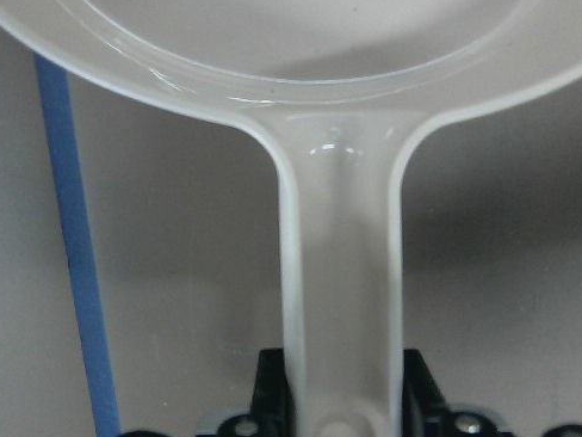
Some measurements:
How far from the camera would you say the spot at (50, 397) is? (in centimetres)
21.3 cm

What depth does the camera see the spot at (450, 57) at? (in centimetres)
17.2 cm

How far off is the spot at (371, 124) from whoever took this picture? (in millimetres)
144 mm

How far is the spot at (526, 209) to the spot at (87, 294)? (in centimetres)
17.2 cm

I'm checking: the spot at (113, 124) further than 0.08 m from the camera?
Yes

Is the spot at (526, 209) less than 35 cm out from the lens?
Yes

